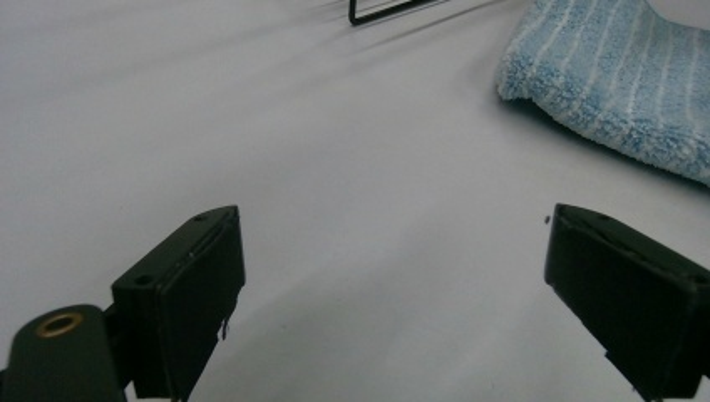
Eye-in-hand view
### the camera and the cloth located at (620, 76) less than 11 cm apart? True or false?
false

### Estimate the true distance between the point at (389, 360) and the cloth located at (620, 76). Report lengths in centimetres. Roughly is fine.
20 cm

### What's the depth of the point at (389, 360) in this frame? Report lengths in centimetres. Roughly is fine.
12 cm

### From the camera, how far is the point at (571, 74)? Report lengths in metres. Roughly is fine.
0.19 m

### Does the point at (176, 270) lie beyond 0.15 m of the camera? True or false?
false

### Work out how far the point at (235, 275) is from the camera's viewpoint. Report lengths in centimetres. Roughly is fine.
9 cm

